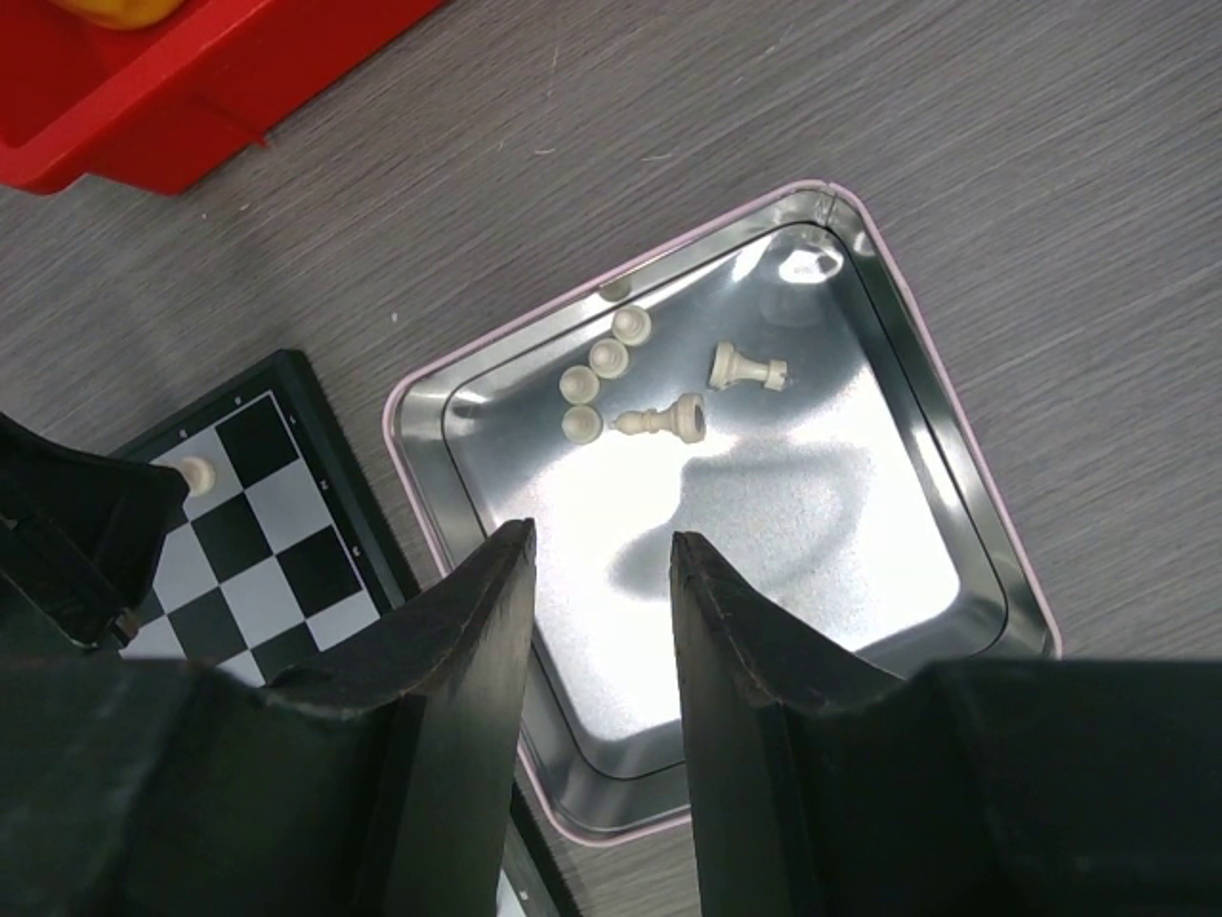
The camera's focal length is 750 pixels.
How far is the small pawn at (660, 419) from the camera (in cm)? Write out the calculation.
Physical size ≈ 3.5 cm
Edges: (617, 419), (703, 419)
Size in pixels = 703 - 617 = 86 px
Depth = focal length × physical size / size in pixels = 750 × 3.5 / 86 = 30.5 cm
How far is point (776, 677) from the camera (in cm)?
7.5
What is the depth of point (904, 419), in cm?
28.5
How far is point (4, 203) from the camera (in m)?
0.364
